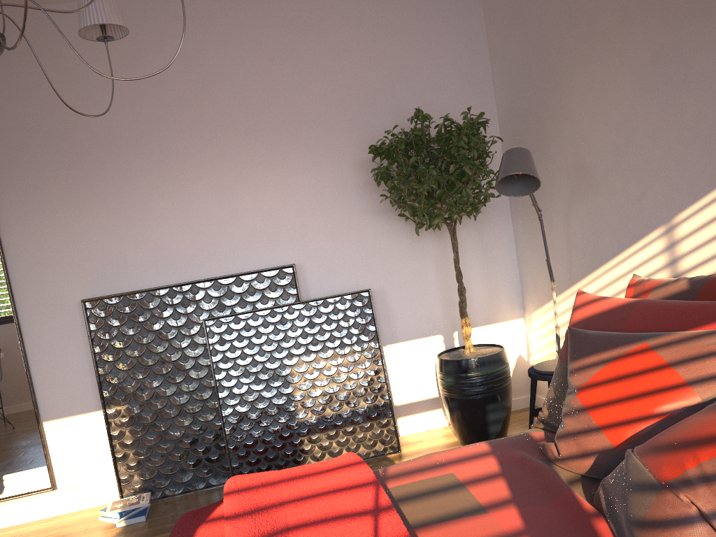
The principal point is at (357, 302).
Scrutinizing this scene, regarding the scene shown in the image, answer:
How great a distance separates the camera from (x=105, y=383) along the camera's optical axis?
3597mm

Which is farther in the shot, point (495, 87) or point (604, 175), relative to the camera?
point (495, 87)

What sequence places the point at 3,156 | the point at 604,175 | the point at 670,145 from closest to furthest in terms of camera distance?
the point at 670,145 < the point at 604,175 < the point at 3,156

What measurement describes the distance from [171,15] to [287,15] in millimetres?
677

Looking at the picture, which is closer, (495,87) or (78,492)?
(78,492)

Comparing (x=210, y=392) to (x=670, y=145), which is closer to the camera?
(x=670, y=145)

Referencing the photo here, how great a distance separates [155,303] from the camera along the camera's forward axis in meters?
3.65

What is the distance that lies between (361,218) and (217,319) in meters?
1.10

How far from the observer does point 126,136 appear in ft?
11.9

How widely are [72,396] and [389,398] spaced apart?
6.20 feet

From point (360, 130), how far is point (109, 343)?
2.00m

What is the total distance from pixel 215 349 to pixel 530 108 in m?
2.34

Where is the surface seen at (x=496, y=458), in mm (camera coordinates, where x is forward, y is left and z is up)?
(2042, -455, -514)

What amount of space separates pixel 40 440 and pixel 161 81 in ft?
7.30

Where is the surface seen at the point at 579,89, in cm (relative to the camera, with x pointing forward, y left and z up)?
(315, -113, 109)

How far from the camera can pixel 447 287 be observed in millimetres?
4097

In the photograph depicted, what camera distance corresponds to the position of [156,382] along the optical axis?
3652 mm

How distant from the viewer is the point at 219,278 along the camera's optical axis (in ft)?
12.2

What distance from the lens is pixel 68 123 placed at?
356cm

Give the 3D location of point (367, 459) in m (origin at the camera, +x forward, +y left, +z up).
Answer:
(3.75, -0.06, -0.95)

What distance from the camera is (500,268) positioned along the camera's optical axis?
4.16 metres

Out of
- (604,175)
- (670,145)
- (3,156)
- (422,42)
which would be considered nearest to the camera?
(670,145)

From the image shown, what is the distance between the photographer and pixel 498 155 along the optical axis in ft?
13.5
